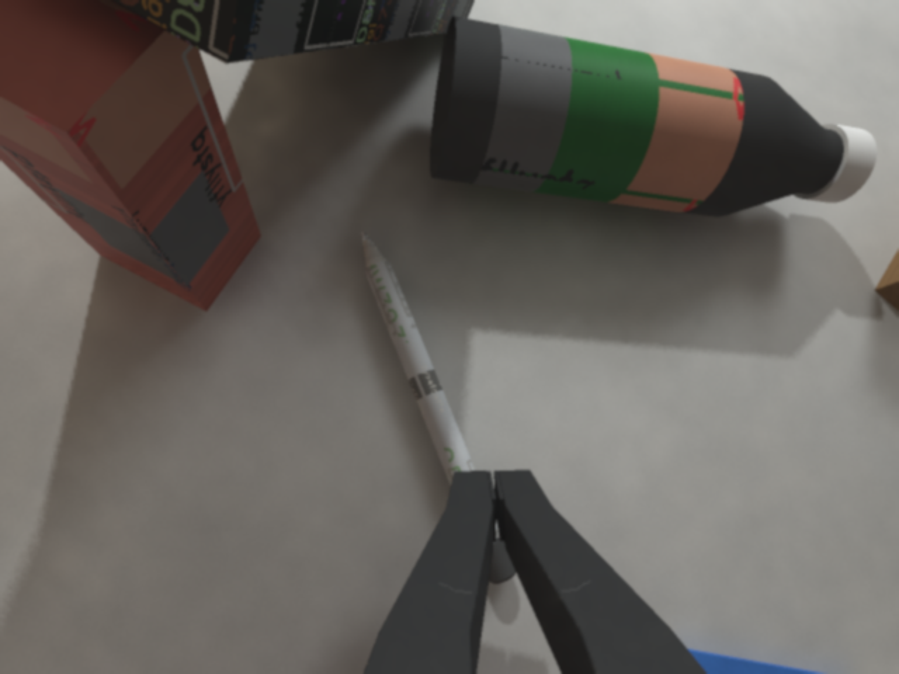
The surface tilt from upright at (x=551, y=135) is 38 deg.
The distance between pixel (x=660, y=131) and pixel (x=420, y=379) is 118mm.
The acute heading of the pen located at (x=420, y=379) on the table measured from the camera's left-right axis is 67 deg.
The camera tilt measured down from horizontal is 70 deg.
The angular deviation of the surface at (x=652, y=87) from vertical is 82 deg.
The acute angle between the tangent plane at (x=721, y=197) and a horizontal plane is 81 deg.
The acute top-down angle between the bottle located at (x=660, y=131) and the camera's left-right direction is 2 deg.
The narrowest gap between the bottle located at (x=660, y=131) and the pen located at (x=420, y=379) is 33mm.
